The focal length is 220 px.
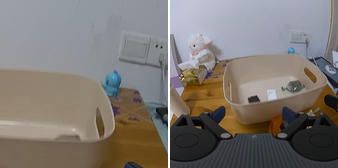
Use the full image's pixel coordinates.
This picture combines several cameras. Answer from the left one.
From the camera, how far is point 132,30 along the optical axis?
64.2 centimetres

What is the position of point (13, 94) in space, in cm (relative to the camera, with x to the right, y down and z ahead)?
(-13.5, 1.9, 40.9)

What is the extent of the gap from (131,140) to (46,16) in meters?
0.415

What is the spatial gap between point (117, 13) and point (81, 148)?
0.493 metres

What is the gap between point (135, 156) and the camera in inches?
15.45

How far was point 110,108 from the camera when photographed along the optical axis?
0.301m

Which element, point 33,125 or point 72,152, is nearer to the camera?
point 72,152

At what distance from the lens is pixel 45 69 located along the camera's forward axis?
0.683 m

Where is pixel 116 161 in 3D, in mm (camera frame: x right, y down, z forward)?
(61, 136, 372)

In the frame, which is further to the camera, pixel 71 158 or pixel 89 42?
pixel 89 42

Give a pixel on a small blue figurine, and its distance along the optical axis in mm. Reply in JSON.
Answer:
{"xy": [112, 83], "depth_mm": 612}

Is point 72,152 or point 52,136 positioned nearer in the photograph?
point 72,152

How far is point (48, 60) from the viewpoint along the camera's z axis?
672 mm

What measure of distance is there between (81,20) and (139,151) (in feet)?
1.317

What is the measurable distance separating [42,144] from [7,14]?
51.5 cm

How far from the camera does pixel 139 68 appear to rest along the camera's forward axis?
2.252 ft

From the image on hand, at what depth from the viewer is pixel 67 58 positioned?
0.671 m

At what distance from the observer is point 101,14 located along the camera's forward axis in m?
0.623
